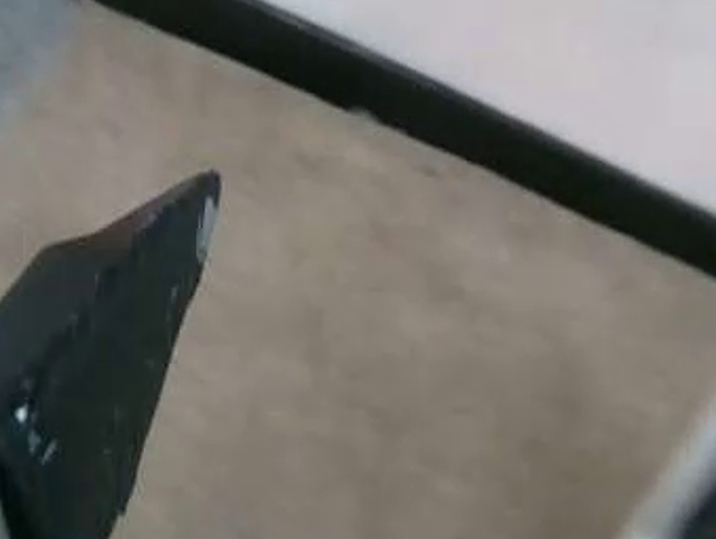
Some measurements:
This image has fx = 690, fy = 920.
Tell me how far into the scene pixel (x=562, y=193) sits, measured from the camera. Tell me briefly. -> Roughly 64.9 cm.
Tell me how far into the scene pixel (x=695, y=413) sits, measured from the camera. Tell me briefly. -> Roughly 56.1 cm.
Tell me how far into the scene pixel (x=514, y=459) sits, measured from the camera. Tell me briefly. -> Roughly 49.1 cm.
Tell me how far into the scene pixel (x=655, y=254) sits, measured from the camera. Tell me briefly. -> Roughly 65.5 cm.
Tell me how far into the scene pixel (x=417, y=476) sits, measured from the camera. Tell me briefly. -> Roughly 46.0 cm.
Tell me how far into the scene pixel (x=34, y=195) sits, measured from the camera. Tell me briefly. -> Roughly 48.7 cm.
